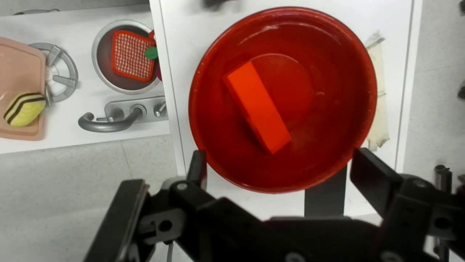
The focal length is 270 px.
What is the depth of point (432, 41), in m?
1.128
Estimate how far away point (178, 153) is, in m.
0.281
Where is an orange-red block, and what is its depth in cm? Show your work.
Position in the image: (259, 107)
Edges: (236, 69), (280, 148)
Size in pixels = sqrt((280 - 236)^2 + (148 - 69)^2) = 90 px
Real size ≈ 8.5 cm
Distance = focal length * real size / size in pixels = 270 * 8.5 / 90 = 25.5 cm
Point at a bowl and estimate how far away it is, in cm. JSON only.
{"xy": [327, 108], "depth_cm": 25.2}
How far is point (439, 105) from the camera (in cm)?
122.0
